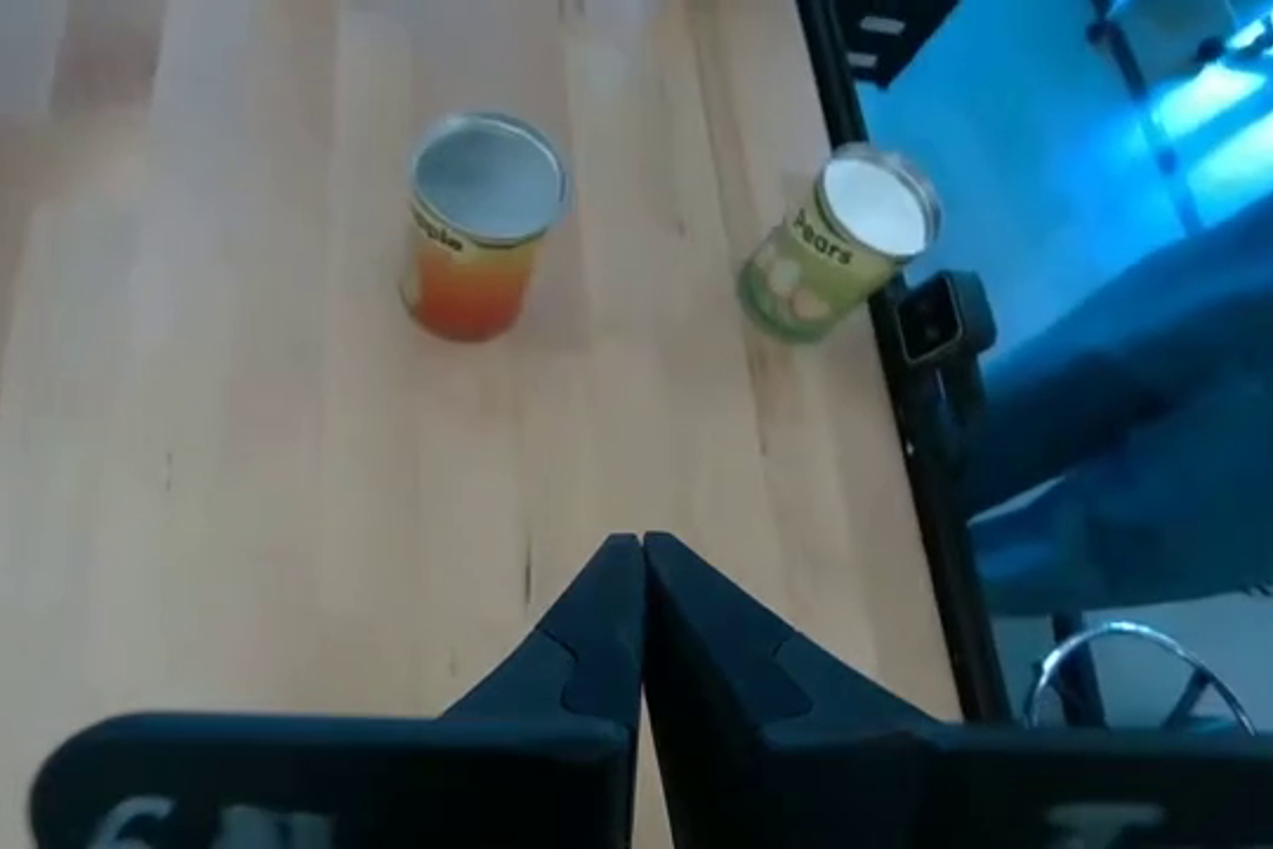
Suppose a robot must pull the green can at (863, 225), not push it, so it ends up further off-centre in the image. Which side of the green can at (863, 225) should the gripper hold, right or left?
right

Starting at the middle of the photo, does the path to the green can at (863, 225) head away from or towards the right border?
towards

